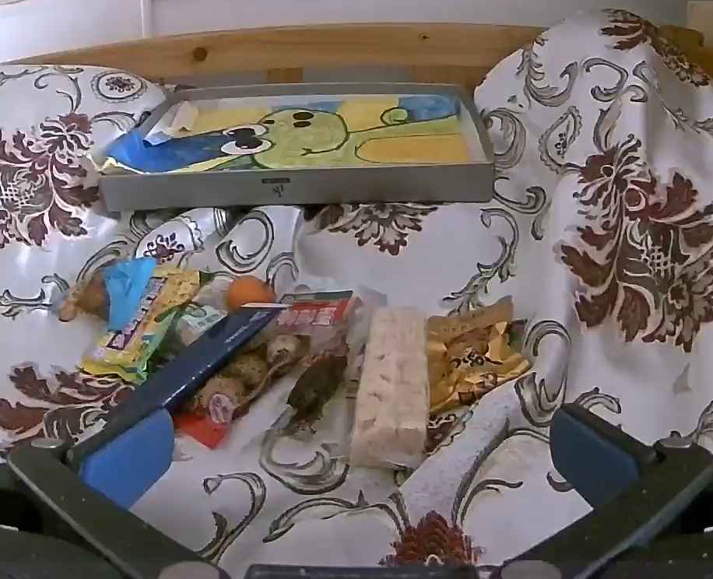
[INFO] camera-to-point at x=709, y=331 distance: 28cm
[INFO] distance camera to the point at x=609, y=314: 33cm
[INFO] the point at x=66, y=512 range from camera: 6cm
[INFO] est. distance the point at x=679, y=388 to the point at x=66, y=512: 31cm
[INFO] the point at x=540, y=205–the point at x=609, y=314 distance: 17cm
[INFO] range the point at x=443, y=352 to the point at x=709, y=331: 17cm
